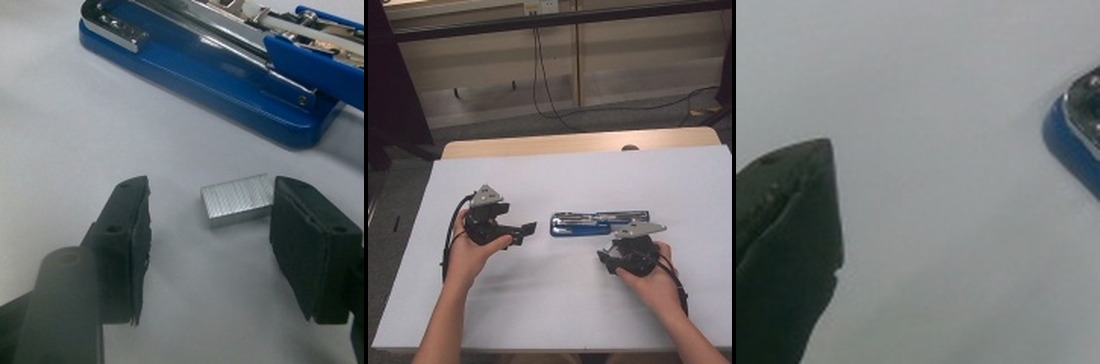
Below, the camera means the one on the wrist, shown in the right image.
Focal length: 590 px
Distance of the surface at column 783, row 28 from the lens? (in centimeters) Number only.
23.9
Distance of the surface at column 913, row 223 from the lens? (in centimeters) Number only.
18.9
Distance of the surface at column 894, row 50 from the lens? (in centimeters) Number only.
23.1
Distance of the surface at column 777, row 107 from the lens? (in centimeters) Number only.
21.8
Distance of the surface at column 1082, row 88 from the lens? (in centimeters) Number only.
19.3
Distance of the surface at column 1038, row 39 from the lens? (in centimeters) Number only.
23.1
